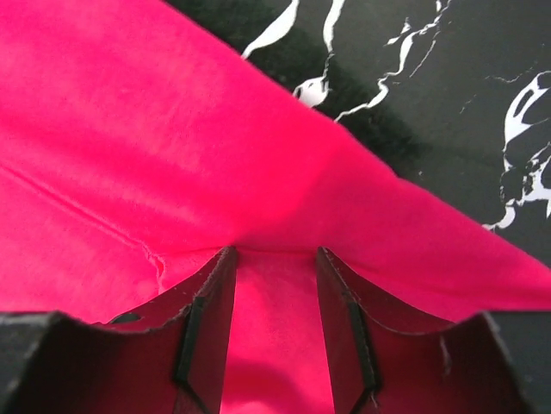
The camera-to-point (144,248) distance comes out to 6.0 inches.
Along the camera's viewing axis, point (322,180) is 5.5 inches out.
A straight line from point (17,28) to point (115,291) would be 4.5 inches long.
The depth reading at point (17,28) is 5.0 inches.
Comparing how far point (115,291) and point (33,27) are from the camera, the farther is point (115,291).
